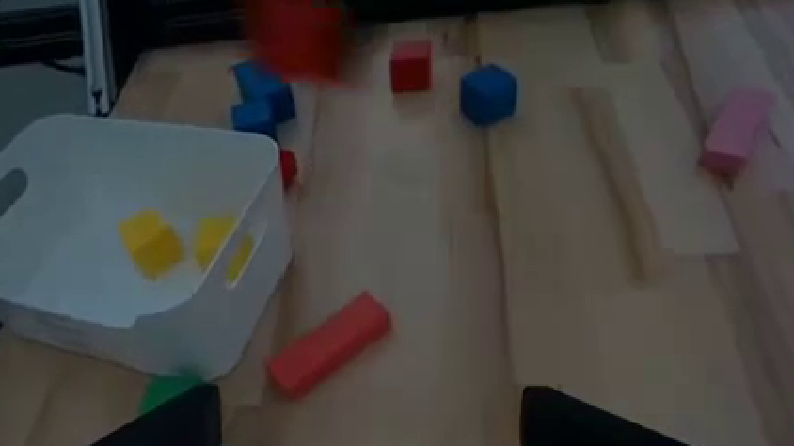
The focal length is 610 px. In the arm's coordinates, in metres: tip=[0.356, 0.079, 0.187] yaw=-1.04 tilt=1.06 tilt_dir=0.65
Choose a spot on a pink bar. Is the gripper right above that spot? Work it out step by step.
Pink bar: at (740, 123)
Where the gripper would land: below the image
Gap right in the image ≈ 0.235 m
Gap up in the image ≈ 0.294 m
Image right, in the arm's axes = (cos(yaw), sin(yaw)) = (cos(-1.04), sin(-1.04)) = (0.506, -0.862)
Image up, in the arm's axes = (-sin(yaw), cos(yaw)) = (0.862, 0.506)
Move = gap right · image right + gap up · image up = 0.235 · (0.506, -0.862) + 0.294 · (0.862, 0.506) = (0.372, -0.054) m
New position = tip + move = (0.356, 0.079) + (0.372, -0.054) = (0.728, 0.025) m
Length of the move = √(0.372² + (-0.054)²) = 0.376 m
Lined up (within 0.02 m)? 0.376 ≥ 0.02, so no
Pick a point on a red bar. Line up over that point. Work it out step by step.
Red bar: at (356, 328)
Where the gripper would land: below the image
Gap right in the image ≈ -0.024 m
Gap up in the image ≈ 0.158 m
Image right, in the arm's axes = (cos(yaw), sin(yaw)) = (cos(-1.04), sin(-1.04)) = (0.506, -0.862)
Image up, in the arm's axes = (-sin(yaw), cos(yaw)) = (0.862, 0.506)
Move = gap right · image right + gap up · image up = -0.024 · (0.506, -0.862) + 0.158 · (0.862, 0.506) = (0.124, 0.101) m
New position = tip + move = (0.356, 0.079) + (0.124, 0.101) = (0.480, 0.180) m
Length of the move = √(0.124² + 0.101²) = 0.160 m
Already lined up (within 0.02 m)? 0.160 ≥ 0.02, so no
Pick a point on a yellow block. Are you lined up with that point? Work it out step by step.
Yellow block: at (147, 234)
Where the gripper would land: below the image
Gap right in the image ≈ -0.157 m
Gap up in the image ≈ 0.236 m
Image right, in the arm's axes = (cos(yaw), sin(yaw)) = (cos(-1.04), sin(-1.04)) = (0.506, -0.862)
Image up, in the arm's axes = (-sin(yaw), cos(yaw)) = (0.862, 0.506)
Move = gap right · image right + gap up · image up = -0.157 · (0.506, -0.862) + 0.236 · (0.862, 0.506) = (0.124, 0.255) m
New position = tip + move = (0.356, 0.079) + (0.124, 0.255) = (0.480, 0.334) m
Length of the move = √(0.124² + 0.255²) = 0.284 m
Lined up (within 0.02 m)? 0.284 ≥ 0.02, so no
